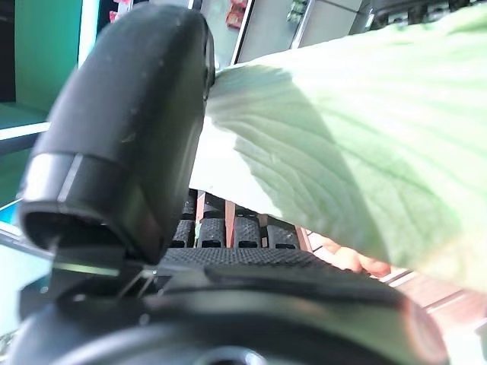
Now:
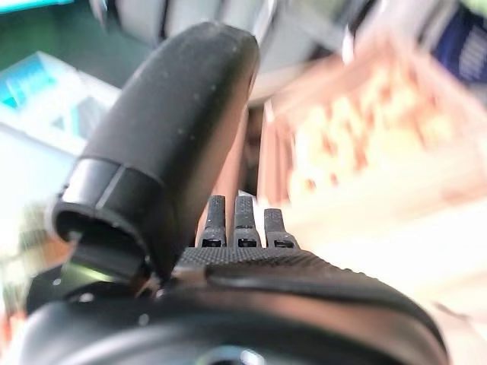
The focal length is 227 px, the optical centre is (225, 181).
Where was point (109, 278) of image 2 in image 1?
moved
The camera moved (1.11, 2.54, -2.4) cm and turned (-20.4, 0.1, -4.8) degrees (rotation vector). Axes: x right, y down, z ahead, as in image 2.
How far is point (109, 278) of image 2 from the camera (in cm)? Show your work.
In image 1: it moved, so can't triangulate
Depth ≈ 5.0 cm
